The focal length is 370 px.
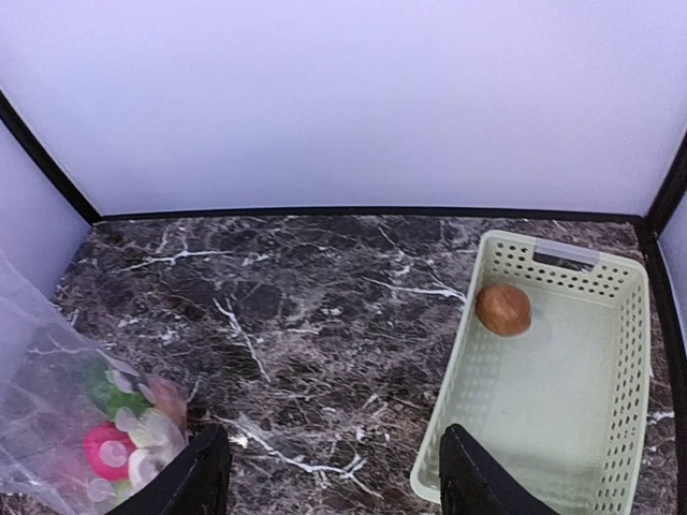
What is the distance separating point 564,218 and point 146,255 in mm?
727

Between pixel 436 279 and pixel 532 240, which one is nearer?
pixel 532 240

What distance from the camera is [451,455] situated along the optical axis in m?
0.08

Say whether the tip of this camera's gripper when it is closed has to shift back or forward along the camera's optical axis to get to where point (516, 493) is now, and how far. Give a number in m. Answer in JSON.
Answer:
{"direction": "back", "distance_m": 0.036}

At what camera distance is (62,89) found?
0.49 meters

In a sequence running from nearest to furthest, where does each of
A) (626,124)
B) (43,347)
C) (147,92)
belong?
(43,347)
(626,124)
(147,92)

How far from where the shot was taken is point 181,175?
62.7 centimetres

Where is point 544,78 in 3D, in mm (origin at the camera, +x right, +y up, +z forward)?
(252, 214, 353)

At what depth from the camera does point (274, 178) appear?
592 millimetres

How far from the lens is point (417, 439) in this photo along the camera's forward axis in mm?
360

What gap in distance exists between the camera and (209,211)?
666mm

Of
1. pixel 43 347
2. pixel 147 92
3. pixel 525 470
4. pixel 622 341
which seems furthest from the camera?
pixel 147 92

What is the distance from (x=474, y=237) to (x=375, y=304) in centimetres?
17.3

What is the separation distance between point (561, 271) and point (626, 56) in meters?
0.28

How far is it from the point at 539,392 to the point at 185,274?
21.62 inches

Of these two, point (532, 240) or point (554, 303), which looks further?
point (554, 303)

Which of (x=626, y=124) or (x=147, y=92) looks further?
(x=147, y=92)

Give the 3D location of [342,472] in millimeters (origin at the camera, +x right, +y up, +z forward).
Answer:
(10, -234, 355)

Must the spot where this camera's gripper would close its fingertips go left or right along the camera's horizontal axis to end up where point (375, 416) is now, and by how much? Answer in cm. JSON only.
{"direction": "right", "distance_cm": 4.6}

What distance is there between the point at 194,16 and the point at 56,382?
446 millimetres

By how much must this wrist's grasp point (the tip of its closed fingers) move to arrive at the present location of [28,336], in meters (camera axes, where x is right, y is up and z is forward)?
(-0.263, -0.015, 0.142)

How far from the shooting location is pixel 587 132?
38.8 centimetres

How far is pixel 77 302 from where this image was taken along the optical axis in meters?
0.62

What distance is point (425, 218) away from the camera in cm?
53.9

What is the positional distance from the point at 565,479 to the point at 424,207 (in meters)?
0.43

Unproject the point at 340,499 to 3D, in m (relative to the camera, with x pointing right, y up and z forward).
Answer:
(0.008, -0.259, 0.337)

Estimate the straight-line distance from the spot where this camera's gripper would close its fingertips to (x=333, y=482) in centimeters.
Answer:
32.1
